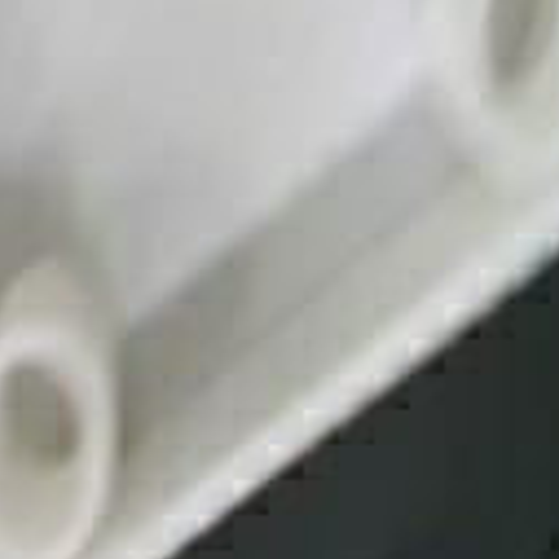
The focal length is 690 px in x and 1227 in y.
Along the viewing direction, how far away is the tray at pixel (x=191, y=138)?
191 mm
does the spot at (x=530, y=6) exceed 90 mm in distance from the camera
yes
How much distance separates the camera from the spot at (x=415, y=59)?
200 mm
